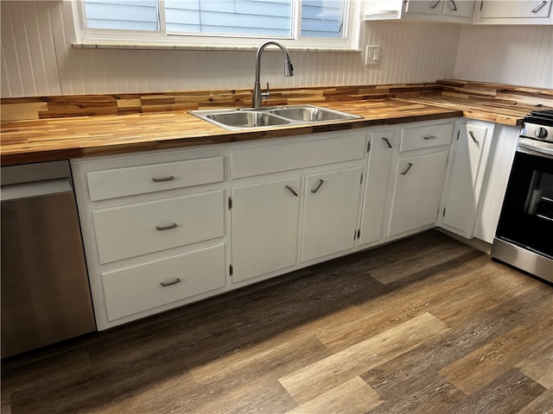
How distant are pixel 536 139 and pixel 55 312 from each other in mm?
2460

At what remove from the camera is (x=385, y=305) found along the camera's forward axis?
2.19m

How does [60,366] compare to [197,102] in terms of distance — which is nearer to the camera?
[60,366]

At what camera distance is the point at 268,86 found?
242 cm

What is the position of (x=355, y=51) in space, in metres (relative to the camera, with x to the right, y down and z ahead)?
(0.51, -1.01, 2.77)

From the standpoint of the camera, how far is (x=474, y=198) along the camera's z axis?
8.76 feet

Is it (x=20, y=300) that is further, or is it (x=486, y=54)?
(x=486, y=54)

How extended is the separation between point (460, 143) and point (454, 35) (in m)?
1.11

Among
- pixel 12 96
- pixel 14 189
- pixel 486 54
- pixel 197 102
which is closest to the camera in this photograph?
pixel 14 189

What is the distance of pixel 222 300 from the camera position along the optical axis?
2184 mm

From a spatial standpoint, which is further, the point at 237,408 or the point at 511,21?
the point at 511,21

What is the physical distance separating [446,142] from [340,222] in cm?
91

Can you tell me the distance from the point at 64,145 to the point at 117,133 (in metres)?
0.25

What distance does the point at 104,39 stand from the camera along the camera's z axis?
81.6 inches

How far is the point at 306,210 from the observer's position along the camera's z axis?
2189 mm

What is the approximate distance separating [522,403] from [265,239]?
124 centimetres

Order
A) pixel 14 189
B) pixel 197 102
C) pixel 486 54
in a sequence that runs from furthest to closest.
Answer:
1. pixel 486 54
2. pixel 197 102
3. pixel 14 189

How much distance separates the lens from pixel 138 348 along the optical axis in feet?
6.03

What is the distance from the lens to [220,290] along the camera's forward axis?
2076mm

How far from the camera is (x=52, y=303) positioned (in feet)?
5.42

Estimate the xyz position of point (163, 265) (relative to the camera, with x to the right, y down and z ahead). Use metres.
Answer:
(-0.49, 0.25, 1.86)

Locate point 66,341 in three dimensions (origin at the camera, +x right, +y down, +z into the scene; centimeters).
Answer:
(-90, 58, 183)

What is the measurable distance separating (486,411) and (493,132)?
1587mm
